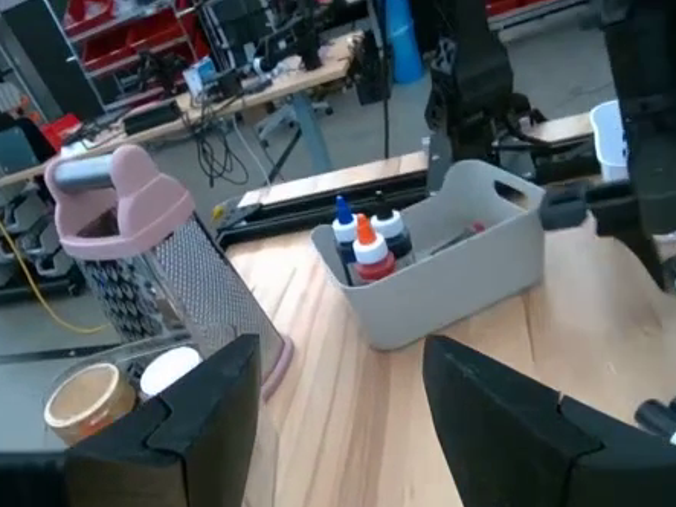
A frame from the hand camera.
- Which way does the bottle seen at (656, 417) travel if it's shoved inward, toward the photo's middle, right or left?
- left
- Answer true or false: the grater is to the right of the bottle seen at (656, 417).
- false
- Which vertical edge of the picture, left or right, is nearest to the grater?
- left
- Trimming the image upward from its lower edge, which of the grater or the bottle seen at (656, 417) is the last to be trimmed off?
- the grater
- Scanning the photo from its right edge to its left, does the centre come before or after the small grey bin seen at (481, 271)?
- after
